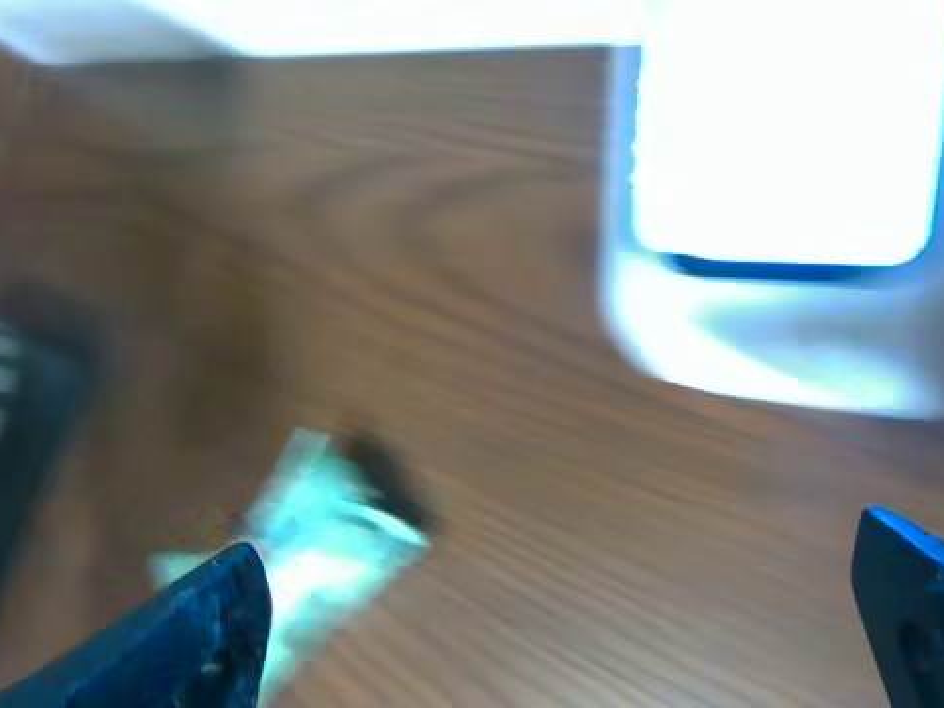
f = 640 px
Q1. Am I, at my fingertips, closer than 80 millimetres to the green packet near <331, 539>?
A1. no

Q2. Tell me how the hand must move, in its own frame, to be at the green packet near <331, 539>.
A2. 88 millimetres left, then 110 millimetres down, then 135 millimetres forward

